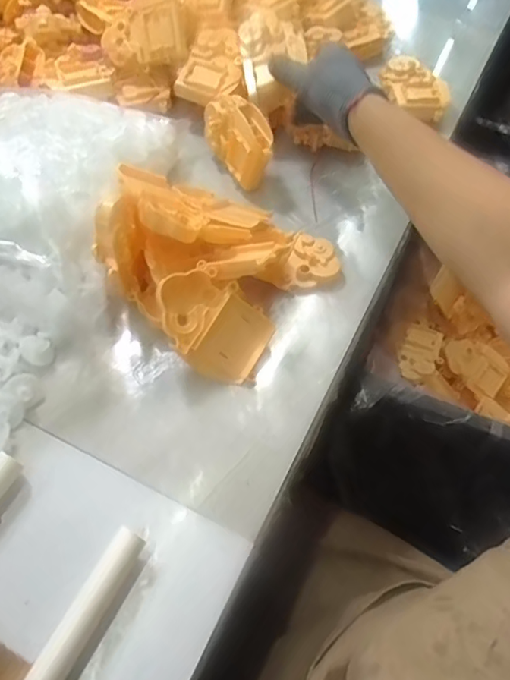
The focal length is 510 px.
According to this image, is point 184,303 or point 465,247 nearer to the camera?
point 465,247

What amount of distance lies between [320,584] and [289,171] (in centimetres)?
43.0

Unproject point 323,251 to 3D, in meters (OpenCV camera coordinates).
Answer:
(0.065, -0.084, 0.488)

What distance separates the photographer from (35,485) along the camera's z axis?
0.374 metres

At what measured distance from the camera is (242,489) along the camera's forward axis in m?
0.375

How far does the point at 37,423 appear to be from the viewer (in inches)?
15.70

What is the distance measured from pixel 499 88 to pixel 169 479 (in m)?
1.085

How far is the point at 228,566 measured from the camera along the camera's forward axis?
34.8cm

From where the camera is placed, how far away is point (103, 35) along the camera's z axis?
0.587 m

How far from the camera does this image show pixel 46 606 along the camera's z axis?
1.089 ft

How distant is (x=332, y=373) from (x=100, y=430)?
0.642ft

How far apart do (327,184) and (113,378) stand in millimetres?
314

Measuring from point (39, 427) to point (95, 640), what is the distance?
0.160 meters

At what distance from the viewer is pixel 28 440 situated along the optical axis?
15.39 inches

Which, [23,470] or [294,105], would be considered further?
[294,105]

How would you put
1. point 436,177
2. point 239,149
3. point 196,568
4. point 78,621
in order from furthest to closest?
point 239,149
point 436,177
point 196,568
point 78,621

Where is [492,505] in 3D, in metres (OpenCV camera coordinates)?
(0.247, 0.173, 0.535)

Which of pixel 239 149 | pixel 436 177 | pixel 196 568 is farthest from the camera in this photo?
pixel 239 149

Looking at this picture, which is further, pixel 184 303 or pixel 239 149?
pixel 239 149

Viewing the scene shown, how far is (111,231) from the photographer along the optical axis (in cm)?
39.6

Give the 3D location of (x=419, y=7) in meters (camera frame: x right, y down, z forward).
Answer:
(0.328, -0.664, 1.025)

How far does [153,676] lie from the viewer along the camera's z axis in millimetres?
304

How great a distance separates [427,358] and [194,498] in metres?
0.418
